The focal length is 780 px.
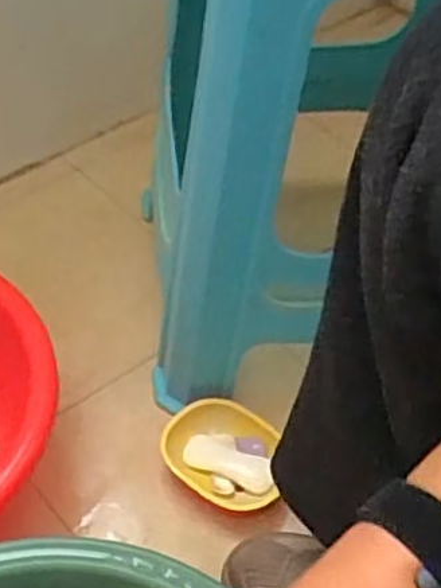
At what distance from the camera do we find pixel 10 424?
73.2 cm

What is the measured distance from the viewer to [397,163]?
14.94 inches

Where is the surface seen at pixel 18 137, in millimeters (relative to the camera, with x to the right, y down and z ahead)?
(-264, -197, 1034)

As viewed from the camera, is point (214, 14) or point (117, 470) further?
point (117, 470)

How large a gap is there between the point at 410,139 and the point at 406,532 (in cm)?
18.4

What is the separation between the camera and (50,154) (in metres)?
1.085

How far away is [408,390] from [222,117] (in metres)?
0.268

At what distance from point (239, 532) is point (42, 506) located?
186 millimetres

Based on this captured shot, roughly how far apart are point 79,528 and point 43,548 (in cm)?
17.7

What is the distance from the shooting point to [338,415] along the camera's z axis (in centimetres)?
51.2

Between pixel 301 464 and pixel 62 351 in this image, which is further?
pixel 62 351

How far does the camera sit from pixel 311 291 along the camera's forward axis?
0.691 meters

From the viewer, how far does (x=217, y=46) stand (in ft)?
1.926

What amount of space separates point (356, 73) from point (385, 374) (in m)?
0.584

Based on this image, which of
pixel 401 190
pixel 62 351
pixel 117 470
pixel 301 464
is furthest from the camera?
pixel 62 351

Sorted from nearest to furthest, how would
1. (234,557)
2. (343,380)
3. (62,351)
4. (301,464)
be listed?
(343,380)
(301,464)
(234,557)
(62,351)

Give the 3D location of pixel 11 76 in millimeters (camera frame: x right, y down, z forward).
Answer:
(-258, -260, 987)

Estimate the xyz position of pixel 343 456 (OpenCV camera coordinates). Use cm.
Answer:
(8.1, 10.9, 51.8)

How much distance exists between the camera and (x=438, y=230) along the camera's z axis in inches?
14.10

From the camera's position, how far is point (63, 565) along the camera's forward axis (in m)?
0.506

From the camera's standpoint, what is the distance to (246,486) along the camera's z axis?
702 millimetres

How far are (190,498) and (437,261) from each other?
41.3cm
